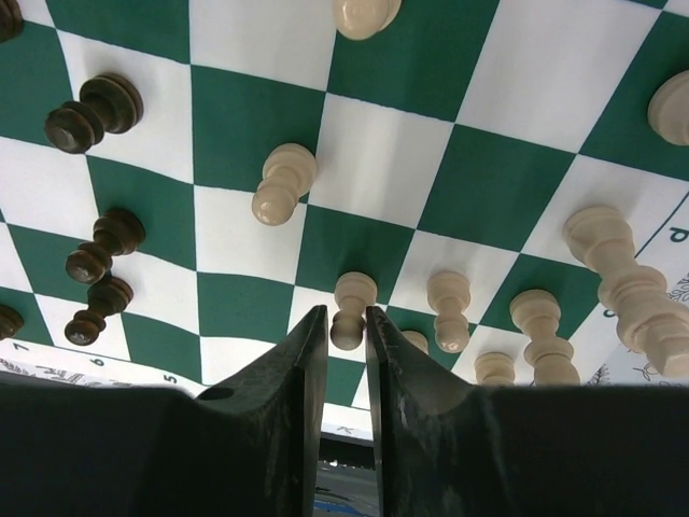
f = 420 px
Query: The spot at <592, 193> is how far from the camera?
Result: Approx. 128 mm.
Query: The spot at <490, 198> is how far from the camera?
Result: Approx. 132 mm.
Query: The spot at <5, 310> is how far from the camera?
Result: Approx. 186 mm.
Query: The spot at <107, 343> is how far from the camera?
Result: Approx. 197 mm.
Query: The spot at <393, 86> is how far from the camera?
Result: Approx. 114 mm.
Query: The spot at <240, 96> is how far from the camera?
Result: Approx. 118 mm.
